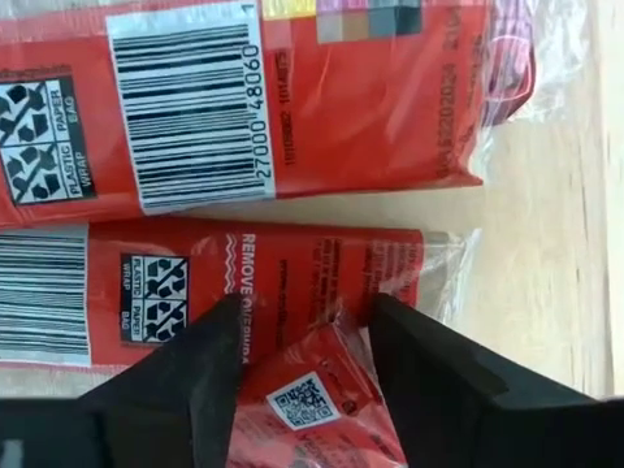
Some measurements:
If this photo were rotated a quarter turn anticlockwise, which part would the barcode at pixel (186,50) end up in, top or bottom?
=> bottom
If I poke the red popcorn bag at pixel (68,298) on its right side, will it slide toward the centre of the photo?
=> no
